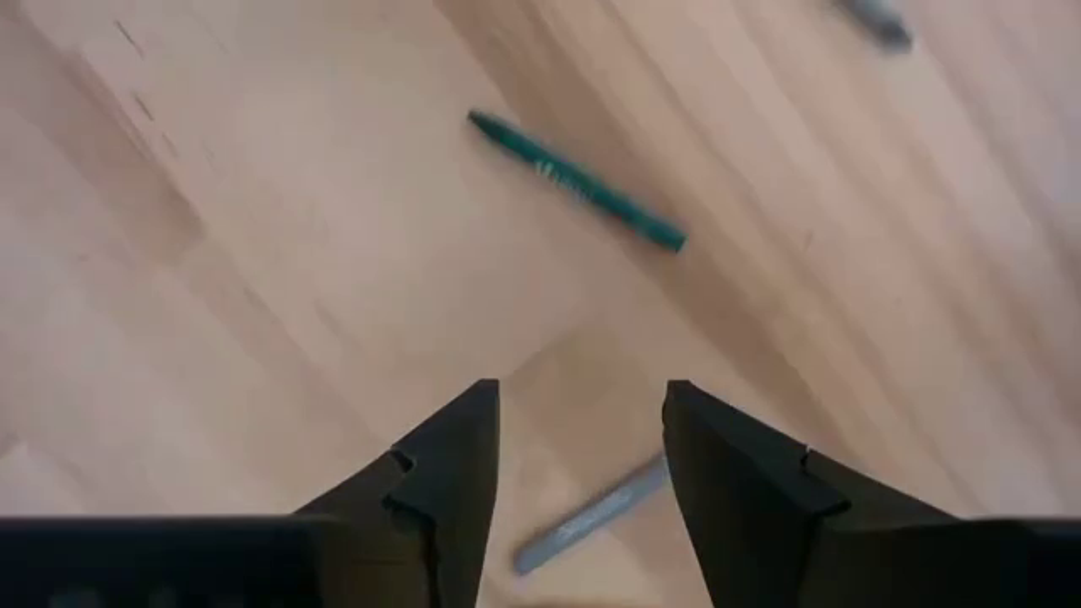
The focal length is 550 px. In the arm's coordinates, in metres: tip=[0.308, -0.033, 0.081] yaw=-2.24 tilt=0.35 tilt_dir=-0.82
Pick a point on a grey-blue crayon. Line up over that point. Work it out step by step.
Grey-blue crayon: at (644, 482)
Where the gripper would land: (550, 353)
Offset right in the image: about 0.036 m
Offset up in the image: about -0.048 m
Image right, in the arm's axes = (cos(yaw), sin(yaw)) = (cos(-2.24), sin(-2.24)) = (-0.620, -0.784)
Image up, in the arm's axes = (-sin(yaw), cos(yaw)) = (0.784, -0.620)
Move = offset right * image right + offset up * image up = 0.036 * (-0.620, -0.784) + (-0.048) * (0.784, -0.620) = (-0.060, 0.002) m
New position = tip + move = (0.308, -0.033) + (-0.060, 0.002) = (0.248, -0.031) m
Length of the move = sqrt((-0.060)^2 + 0.002^2) = 0.060 m
Lined up before moving (within 0.02 m)? 0.060 >= 0.02, so no
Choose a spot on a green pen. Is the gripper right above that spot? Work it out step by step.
Green pen: at (553, 168)
Where the gripper would land: (550, 353)
Offset right in the image: about 0.001 m
Offset up in the image: about 0.065 m
Image right, in the arm's axes = (cos(yaw), sin(yaw)) = (cos(-2.24), sin(-2.24)) = (-0.620, -0.784)
Image up, in the arm's axes = (-sin(yaw), cos(yaw)) = (0.784, -0.620)
Move = offset right * image right + offset up * image up = 0.001 * (-0.620, -0.784) + 0.065 * (0.784, -0.620) = (0.050, -0.041) m
New position = tip + move = (0.308, -0.033) + (0.050, -0.041) = (0.358, -0.074) m
Length of the move = sqrt(0.050^2 + (-0.041)^2) = 0.065 m
Lined up (within 0.02 m)? 0.065 >= 0.02, so no
